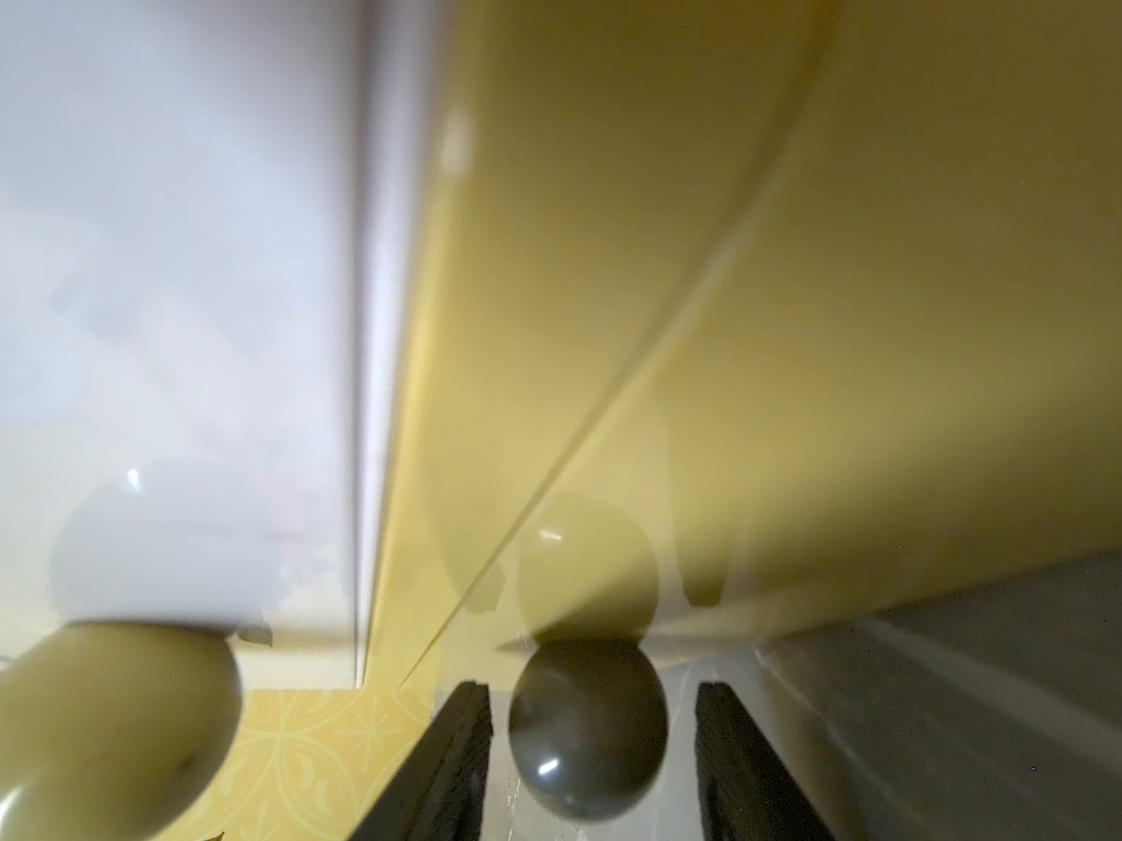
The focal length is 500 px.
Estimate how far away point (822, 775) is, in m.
0.081
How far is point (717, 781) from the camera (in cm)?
7.5
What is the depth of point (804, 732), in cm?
8.6
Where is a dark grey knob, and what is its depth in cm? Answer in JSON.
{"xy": [588, 726], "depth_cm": 8.3}
